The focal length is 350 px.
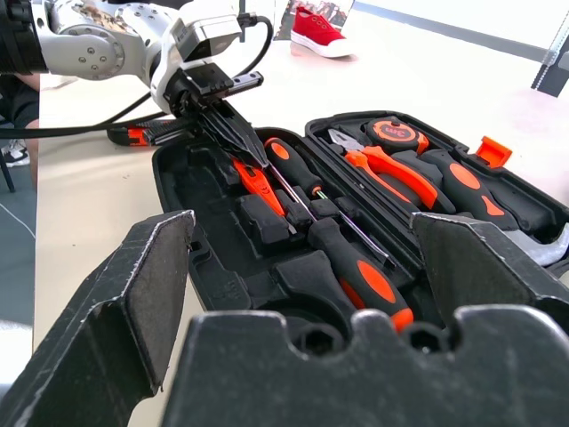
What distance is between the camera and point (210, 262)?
0.689 ft

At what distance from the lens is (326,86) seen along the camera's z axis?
554mm

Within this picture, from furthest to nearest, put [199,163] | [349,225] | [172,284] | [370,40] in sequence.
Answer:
[370,40] → [199,163] → [349,225] → [172,284]

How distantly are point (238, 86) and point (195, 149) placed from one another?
0.217 ft

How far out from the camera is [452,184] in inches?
11.66

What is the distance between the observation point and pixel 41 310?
203 mm

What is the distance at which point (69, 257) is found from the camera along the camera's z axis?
9.34 inches

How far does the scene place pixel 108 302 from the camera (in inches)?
2.25

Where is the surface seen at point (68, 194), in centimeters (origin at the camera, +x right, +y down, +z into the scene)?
(-17.7, -1.1, 28.8)

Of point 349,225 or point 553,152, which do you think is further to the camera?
point 553,152

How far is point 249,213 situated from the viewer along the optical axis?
0.824ft

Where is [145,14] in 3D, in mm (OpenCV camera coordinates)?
(-121, -170, 308)

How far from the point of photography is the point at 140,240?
0.235 ft

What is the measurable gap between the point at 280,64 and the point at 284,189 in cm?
41.6

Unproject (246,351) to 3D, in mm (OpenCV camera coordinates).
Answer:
(-4, 18, 44)

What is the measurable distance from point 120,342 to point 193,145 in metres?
0.268

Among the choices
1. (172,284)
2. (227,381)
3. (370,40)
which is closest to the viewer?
(227,381)

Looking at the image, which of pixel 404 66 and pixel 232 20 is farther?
pixel 404 66

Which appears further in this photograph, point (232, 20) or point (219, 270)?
point (232, 20)

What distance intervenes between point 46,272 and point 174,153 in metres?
0.133

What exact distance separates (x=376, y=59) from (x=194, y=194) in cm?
57.5

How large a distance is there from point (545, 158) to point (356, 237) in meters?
0.326

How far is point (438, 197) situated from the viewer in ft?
0.928
